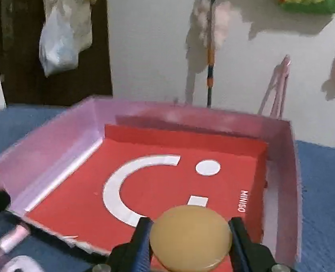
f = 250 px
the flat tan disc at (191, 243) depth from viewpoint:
3.9 inches
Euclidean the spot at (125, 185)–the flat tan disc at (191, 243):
8.5 inches
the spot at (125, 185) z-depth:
11.9 inches
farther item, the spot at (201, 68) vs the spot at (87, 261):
The spot at (201, 68)
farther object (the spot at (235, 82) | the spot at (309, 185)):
The spot at (235, 82)
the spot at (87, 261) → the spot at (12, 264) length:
3.0 inches
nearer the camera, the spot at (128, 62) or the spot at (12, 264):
The spot at (12, 264)
